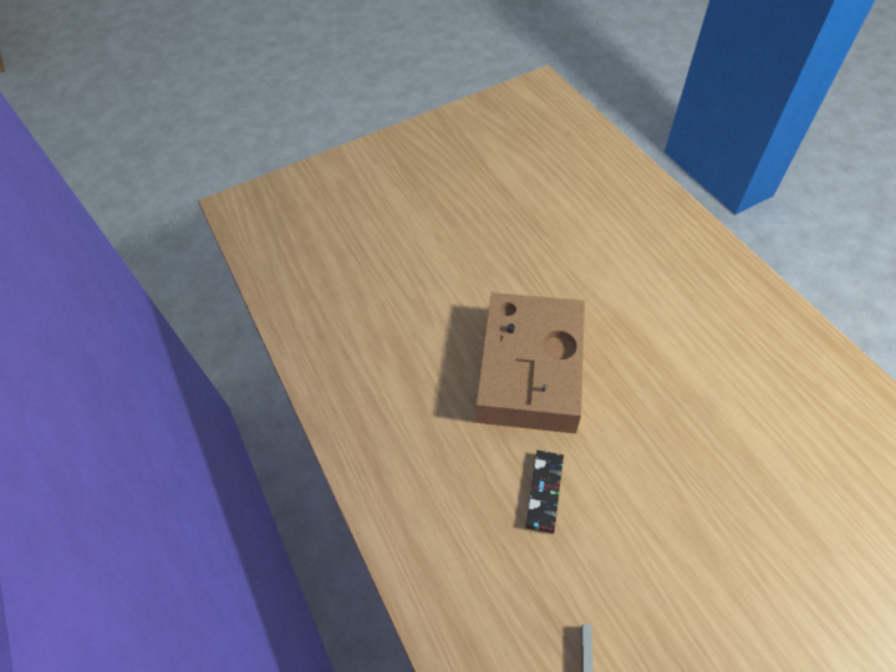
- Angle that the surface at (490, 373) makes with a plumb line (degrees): 90 degrees
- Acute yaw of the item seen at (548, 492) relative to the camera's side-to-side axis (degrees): 78 degrees
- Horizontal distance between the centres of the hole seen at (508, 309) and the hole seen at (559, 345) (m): 0.10 metres
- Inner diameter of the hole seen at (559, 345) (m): 0.05 metres
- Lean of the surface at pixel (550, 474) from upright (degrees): 90 degrees
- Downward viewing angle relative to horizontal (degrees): 57 degrees
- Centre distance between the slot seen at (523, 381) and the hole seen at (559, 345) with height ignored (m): 0.08 metres
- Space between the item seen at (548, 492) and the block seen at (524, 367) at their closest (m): 0.04 metres
